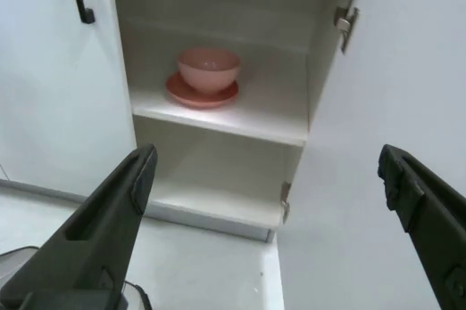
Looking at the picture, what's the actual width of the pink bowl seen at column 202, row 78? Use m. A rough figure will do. 0.13 m
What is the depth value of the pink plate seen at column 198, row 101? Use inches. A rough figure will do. 24 in
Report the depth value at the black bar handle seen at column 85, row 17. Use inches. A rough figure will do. 17 in
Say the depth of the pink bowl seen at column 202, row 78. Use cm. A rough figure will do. 60 cm
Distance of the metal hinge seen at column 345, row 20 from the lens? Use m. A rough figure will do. 0.41 m
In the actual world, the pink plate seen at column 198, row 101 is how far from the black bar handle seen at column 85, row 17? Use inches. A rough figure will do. 9 in
